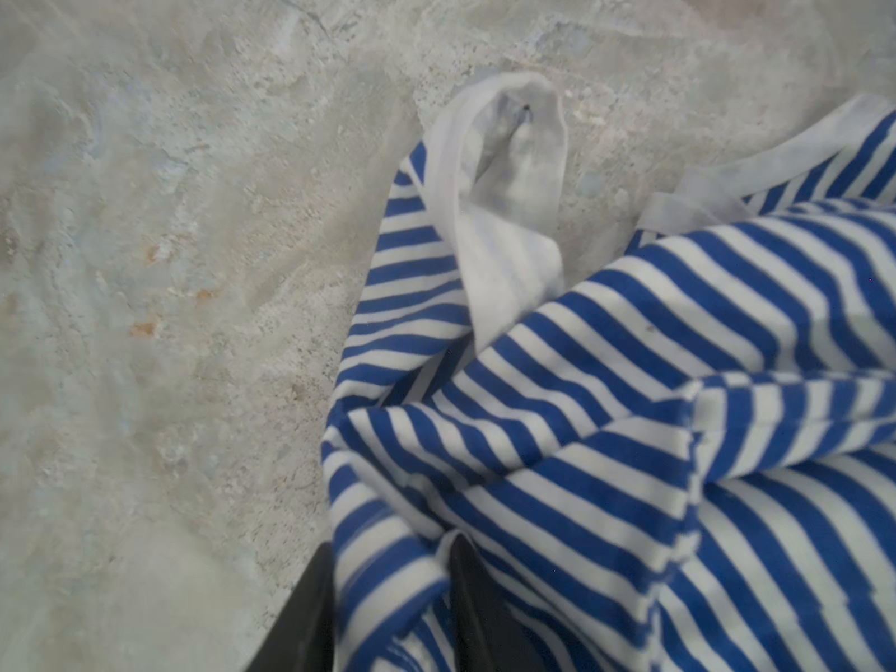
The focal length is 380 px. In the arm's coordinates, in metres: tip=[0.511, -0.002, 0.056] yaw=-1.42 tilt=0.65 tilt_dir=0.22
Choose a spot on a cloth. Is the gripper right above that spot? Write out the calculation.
Cloth: at (554, 446)
Spot straight below the gripper: (392, 560)
Error right in the picture ≈ 0.038 m
Error up in the picture ≈ 0.027 m
Picture right, in the arm's axes = (cos(yaw), sin(yaw)) = (cos(-1.42), sin(-1.42)) = (0.150, -0.989)
Picture up, in the arm's axes = (-sin(yaw), cos(yaw)) = (0.989, 0.150)
Move = error right * picture right + error up * picture up = 0.038 * (0.150, -0.989) + 0.027 * (0.989, 0.150) = (0.032, -0.034) m
Target = tip + move = (0.511, -0.002) + (0.032, -0.034) = (0.543, -0.036) m
Distance to move = sqrt(0.032^2 + (-0.034)^2) = 0.047 m
Lined up (within 0.02 m)? 0.047 >= 0.02, so no
